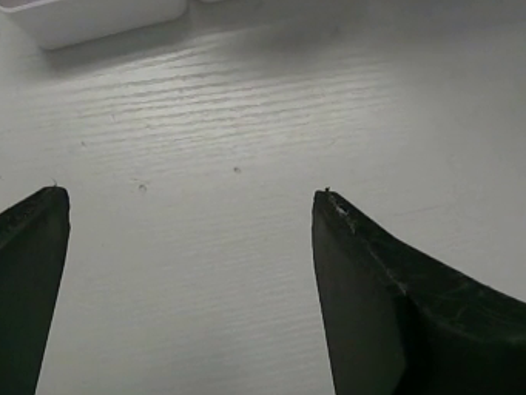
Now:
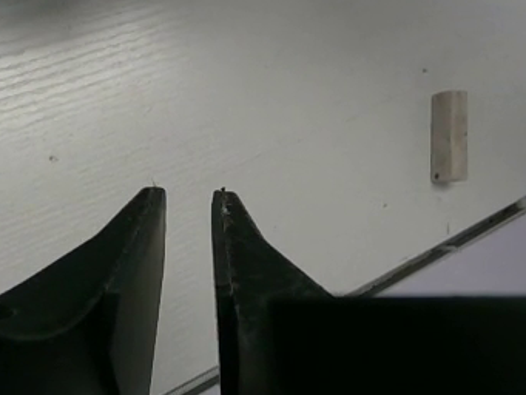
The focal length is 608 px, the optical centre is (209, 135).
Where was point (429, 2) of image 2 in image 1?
out of view
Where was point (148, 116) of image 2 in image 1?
[330, 148]
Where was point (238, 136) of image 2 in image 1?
[415, 184]
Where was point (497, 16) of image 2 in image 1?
out of view
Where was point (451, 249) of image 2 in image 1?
out of view
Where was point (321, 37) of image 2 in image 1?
[524, 101]
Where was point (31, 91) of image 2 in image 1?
[230, 108]
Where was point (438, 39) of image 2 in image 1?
out of view
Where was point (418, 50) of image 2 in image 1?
out of view
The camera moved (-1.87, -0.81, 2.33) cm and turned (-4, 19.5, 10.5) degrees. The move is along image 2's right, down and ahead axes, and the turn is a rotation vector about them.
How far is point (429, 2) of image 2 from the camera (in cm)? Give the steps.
Same point in image 1: out of view, so can't triangulate
Depth by eye ≈ 38.5 cm
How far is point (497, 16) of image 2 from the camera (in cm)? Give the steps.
Same point in image 1: out of view, so can't triangulate
Depth by eye ≈ 40.0 cm
